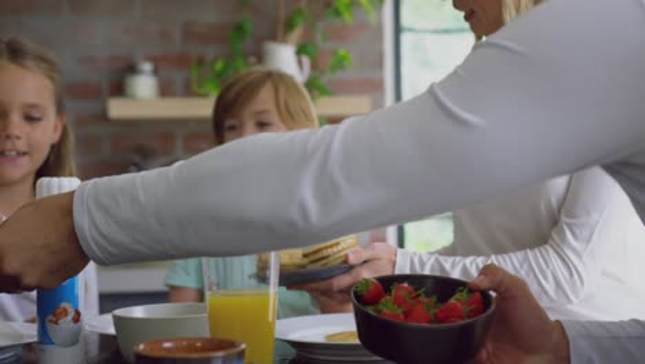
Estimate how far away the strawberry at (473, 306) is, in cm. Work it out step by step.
Opposite edges: (474, 291), (474, 316)
True span ≈ 2.7 cm
Span in pixels = 316 - 291 = 25 px
Focal length ≈ 1410 px
Distance = focal length · true span / span in pixels = 1410 · 2.7 / 25 = 152.3 cm
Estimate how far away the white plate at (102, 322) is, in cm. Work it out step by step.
Opposite edges: (85, 325), (114, 325)
True span ≈ 3.9 cm
Span in pixels = 114 - 85 = 29 px
Distance = focal length · true span / span in pixels = 1410 · 3.9 / 29 = 189.6 cm
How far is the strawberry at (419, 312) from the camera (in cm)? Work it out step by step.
Opposite edges: (405, 315), (430, 315)
True span ≈ 2.6 cm
Span in pixels = 430 - 405 = 25 px
Distance = focal length · true span / span in pixels = 1410 · 2.6 / 25 = 146.6 cm
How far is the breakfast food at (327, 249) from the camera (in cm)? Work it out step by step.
Opposite edges: (303, 261), (358, 244)
True span ≈ 8.0 cm
Span in pixels = √((358 - 303)² + (261 - 244)²) = 58 px
Distance = focal length · true span / span in pixels = 1410 · 8.0 / 58 = 194.5 cm
